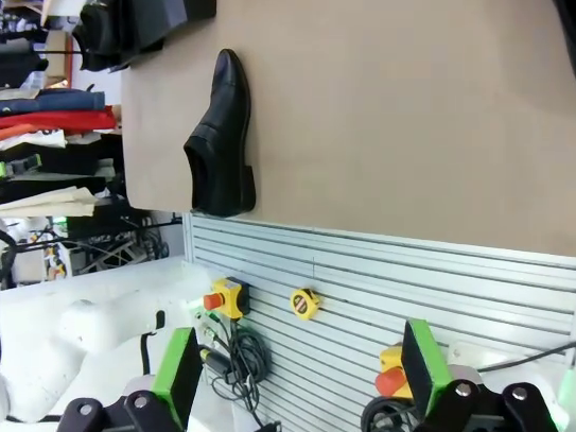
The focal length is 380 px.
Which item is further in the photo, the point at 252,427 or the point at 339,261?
the point at 252,427

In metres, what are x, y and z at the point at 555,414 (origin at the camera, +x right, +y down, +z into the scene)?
(0.368, 0.273, 0.389)

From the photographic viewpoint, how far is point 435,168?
39.2cm

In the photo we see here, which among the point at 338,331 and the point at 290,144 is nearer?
the point at 290,144

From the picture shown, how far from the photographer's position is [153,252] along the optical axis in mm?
3283

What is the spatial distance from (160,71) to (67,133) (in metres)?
1.065

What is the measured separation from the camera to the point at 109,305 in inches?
32.37

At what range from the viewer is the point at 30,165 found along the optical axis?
67.4 cm

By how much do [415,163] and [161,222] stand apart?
287.0 centimetres

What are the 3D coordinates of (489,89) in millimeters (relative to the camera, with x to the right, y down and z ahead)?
(199, -126, 333)

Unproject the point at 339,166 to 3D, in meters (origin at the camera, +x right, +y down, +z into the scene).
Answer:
(0.067, -0.064, 0.489)

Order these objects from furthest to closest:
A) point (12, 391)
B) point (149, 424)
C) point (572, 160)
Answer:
point (12, 391) → point (572, 160) → point (149, 424)

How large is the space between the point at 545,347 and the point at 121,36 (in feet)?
3.224

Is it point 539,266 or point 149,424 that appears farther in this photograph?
point 539,266

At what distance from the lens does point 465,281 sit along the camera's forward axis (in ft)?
1.691

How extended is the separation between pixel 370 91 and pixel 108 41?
61.7cm

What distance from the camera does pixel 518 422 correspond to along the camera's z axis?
0.080m

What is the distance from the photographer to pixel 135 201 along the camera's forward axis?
1012mm

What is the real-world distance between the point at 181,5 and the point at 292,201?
40.3 centimetres

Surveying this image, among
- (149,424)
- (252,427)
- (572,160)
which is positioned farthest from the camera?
(252,427)

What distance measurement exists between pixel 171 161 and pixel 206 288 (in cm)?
34.9

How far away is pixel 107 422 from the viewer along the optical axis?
93mm

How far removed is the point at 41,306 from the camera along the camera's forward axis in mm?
1551
